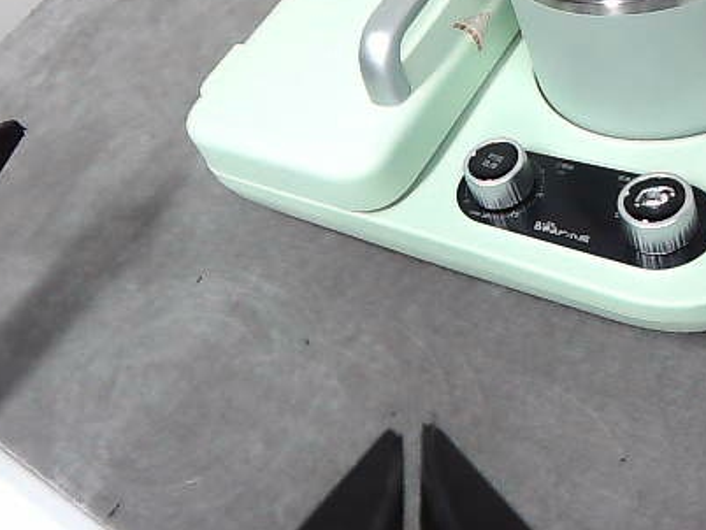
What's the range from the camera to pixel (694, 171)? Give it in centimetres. roughly 36.6 centimetres
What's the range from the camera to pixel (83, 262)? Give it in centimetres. roughly 60.5 centimetres
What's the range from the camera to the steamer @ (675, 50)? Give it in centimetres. roughly 33.8 centimetres
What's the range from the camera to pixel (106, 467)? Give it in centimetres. roughly 48.0 centimetres
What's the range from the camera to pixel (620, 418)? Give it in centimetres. roughly 36.8 centimetres
